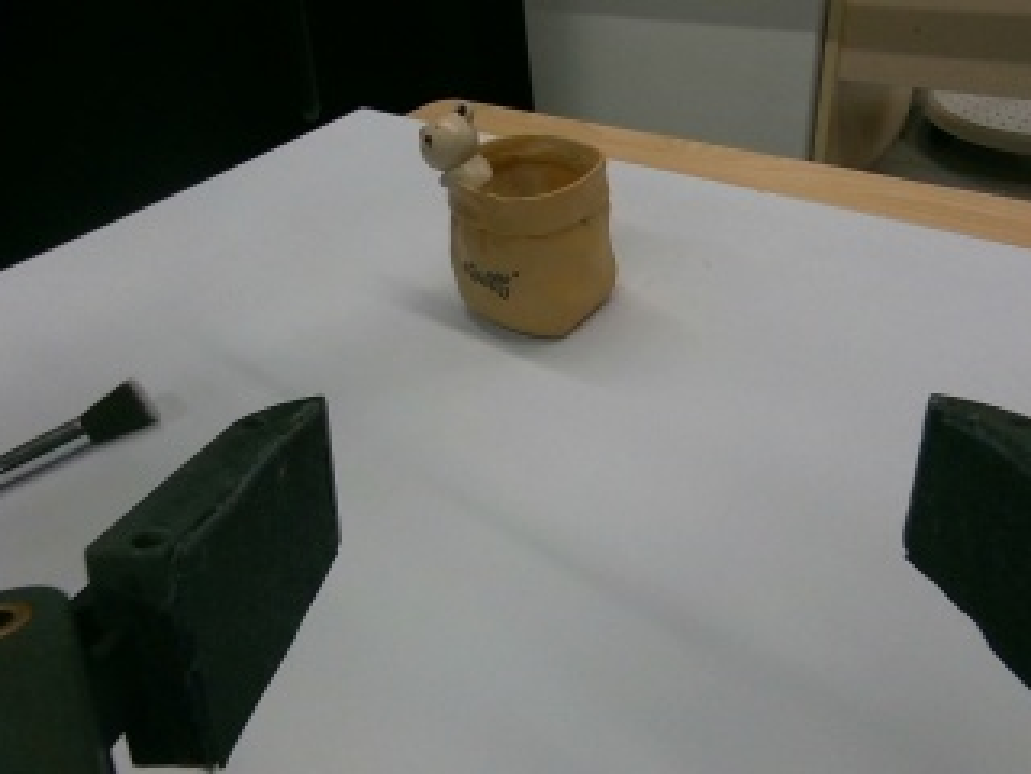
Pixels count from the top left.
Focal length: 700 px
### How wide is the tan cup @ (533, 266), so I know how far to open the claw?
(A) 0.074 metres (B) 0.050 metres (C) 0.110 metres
(A)

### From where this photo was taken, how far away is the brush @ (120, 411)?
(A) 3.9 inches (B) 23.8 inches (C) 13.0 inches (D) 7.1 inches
(C)

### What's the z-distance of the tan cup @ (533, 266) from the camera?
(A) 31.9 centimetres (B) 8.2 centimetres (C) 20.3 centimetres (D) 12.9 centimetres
(A)

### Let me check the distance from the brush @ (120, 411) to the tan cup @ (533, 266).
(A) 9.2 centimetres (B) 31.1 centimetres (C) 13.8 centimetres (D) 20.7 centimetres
(D)

